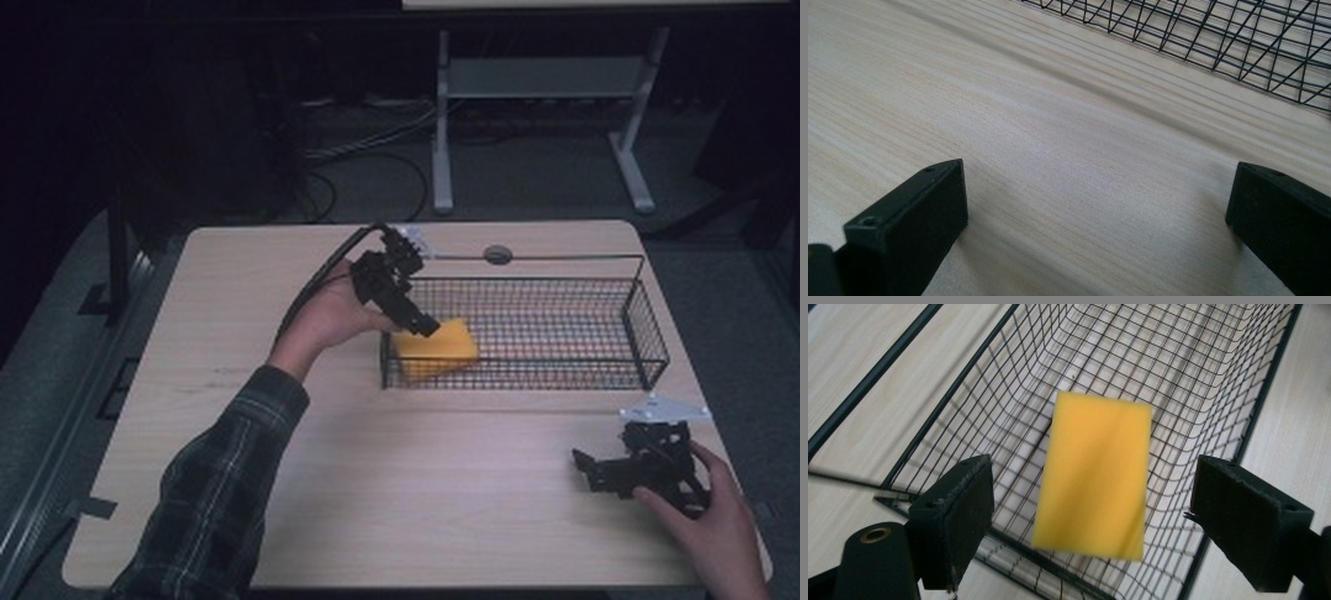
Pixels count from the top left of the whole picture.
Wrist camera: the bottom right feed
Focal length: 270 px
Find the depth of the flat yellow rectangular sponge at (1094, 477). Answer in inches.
6.7 inches.

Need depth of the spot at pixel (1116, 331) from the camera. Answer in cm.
24.1 centimetres.

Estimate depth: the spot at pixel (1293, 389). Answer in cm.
23.1 centimetres.

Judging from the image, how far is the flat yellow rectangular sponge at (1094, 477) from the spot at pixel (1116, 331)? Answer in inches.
5.7 inches.

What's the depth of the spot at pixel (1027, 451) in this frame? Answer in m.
0.210 metres.

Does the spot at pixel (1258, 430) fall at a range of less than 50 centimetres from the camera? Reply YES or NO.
YES.

